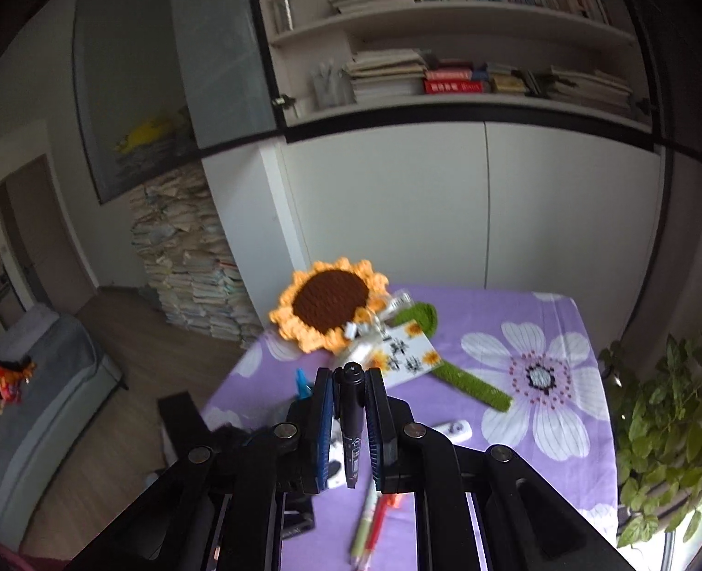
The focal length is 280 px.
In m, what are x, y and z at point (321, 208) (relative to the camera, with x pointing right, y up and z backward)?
(-0.080, 0.210, -0.760)

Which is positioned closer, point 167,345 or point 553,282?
point 553,282

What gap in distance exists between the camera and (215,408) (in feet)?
1.21

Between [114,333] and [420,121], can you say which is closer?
[420,121]

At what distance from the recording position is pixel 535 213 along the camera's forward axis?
0.56 m

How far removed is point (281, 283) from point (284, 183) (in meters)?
0.31

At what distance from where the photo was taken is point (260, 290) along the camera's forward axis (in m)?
0.93

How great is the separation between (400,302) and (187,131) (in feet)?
1.68

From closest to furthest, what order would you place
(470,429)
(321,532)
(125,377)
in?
1. (321,532)
2. (470,429)
3. (125,377)

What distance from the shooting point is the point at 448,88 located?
502mm

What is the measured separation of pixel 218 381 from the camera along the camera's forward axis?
1.12m

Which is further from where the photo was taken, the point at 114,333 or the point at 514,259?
the point at 114,333

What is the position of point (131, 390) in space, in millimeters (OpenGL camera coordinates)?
(-1171, -537, -1106)

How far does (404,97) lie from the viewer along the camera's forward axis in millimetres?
548

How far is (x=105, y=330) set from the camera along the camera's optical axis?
5.570 feet

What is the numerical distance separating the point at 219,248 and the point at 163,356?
0.82 m

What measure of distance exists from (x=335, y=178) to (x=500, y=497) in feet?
2.40

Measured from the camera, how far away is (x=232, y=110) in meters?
0.52

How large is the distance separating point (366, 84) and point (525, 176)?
1.442ft

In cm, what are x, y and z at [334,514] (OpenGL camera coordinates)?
(-1.7, -23.9, -22.6)

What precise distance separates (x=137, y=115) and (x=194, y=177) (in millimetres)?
580

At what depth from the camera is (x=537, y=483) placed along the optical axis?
1.83 inches

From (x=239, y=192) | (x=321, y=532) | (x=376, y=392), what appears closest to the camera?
(x=376, y=392)
